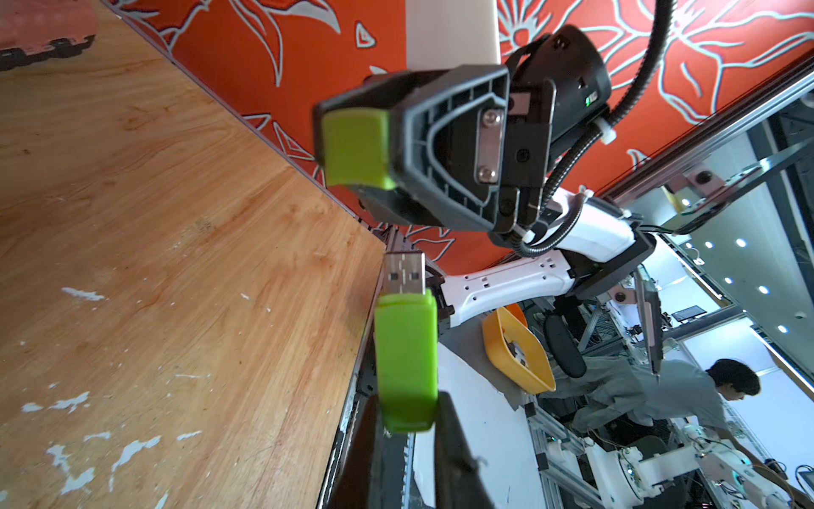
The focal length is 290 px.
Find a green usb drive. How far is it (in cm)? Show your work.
Location: (407, 361)
Edge pixels: (405, 252), (406, 432)
Span in the image = √((406 − 405)² + (432 − 252)²) = 180 px
Real span ≈ 5.4 cm
Distance = focal length × real span ÷ span in the image = 290 × 5.4 ÷ 180 = 8.7 cm
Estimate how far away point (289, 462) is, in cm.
30.9
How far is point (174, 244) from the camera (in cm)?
34.3
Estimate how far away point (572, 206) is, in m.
0.315
